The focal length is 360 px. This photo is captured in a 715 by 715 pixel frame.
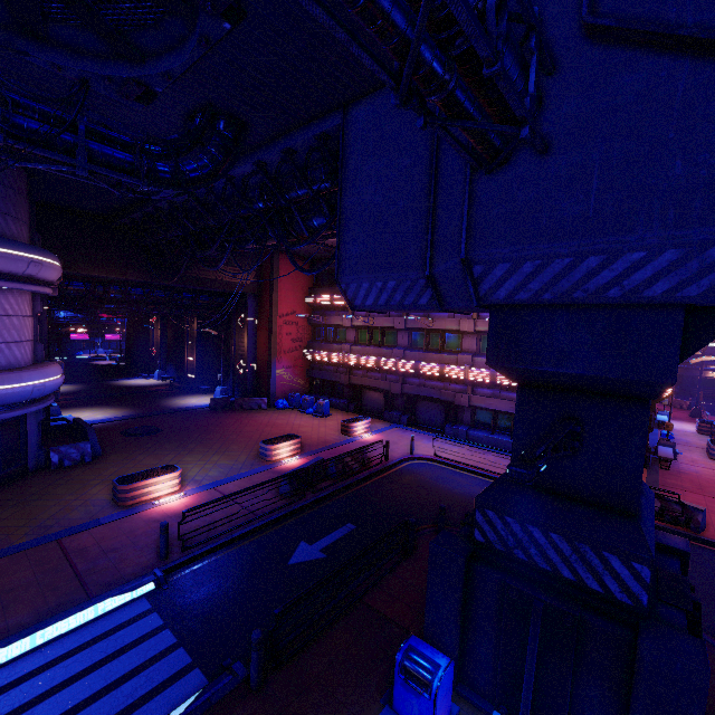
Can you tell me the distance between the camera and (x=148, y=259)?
910 inches

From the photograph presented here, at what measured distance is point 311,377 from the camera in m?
32.4

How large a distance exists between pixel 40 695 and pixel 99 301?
24.7m

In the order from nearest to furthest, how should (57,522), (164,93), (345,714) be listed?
(345,714)
(164,93)
(57,522)

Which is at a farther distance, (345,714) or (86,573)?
(86,573)

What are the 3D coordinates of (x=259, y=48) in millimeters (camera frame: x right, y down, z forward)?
(-2086, -6592, 7629)

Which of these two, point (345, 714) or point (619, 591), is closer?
point (619, 591)

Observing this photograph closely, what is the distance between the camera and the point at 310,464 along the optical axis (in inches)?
609

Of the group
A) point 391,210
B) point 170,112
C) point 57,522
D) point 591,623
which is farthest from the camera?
point 57,522

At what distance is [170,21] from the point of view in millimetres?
6242

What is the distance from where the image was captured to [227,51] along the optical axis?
306 inches

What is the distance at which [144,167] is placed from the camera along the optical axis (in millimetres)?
8586

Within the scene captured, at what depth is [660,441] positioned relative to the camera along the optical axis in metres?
21.4

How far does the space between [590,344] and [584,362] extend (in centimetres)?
30

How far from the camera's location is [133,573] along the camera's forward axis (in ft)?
31.5

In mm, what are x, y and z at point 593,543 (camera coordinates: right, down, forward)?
(3808, 2998, 5762)

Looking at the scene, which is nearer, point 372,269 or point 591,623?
point 591,623

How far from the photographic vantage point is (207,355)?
35.4 meters

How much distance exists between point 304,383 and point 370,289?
23.4 metres

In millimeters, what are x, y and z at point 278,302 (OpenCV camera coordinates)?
(-6389, -4486, 29000)

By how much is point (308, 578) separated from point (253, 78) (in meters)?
13.0

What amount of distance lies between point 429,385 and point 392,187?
17.6 metres

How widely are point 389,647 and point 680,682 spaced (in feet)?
16.7
